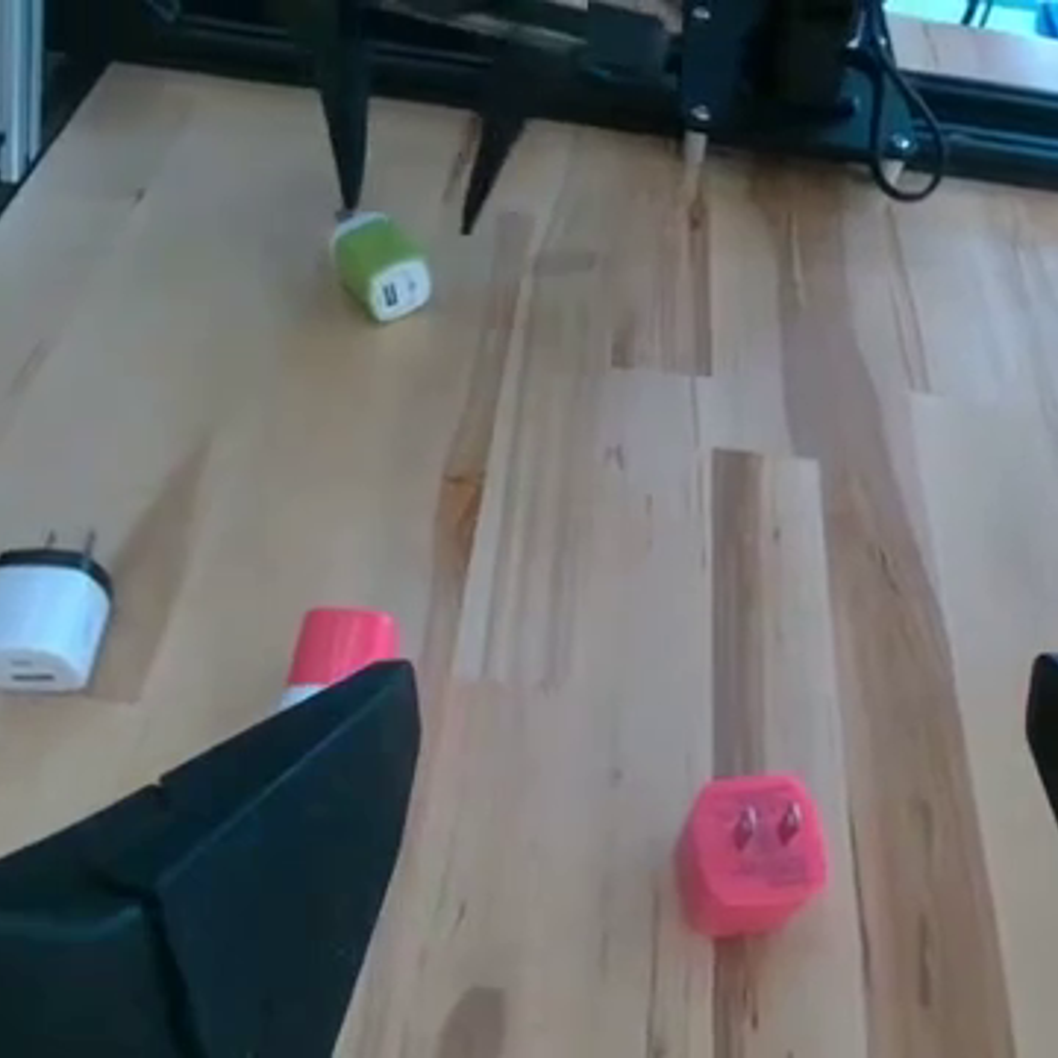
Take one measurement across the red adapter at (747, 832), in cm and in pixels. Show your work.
True size ≈ 4.2 cm
Edges: (739, 776), (761, 931)
Size in the image = √((761 − 739)² + (931 − 776)²) = 157 px
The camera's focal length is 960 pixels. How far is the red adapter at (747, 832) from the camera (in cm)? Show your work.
Distance from the camera = focal length × true size / size in the image = 960 × 4.2 / 157 = 25.7 cm
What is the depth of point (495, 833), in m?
0.287
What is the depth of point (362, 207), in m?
0.449
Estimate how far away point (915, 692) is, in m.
0.335
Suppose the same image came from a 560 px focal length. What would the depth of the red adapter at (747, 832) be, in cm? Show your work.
Distance from the camera = focal length × true size / size in the image = 560 × 4.2 / 157 = 15.0 cm
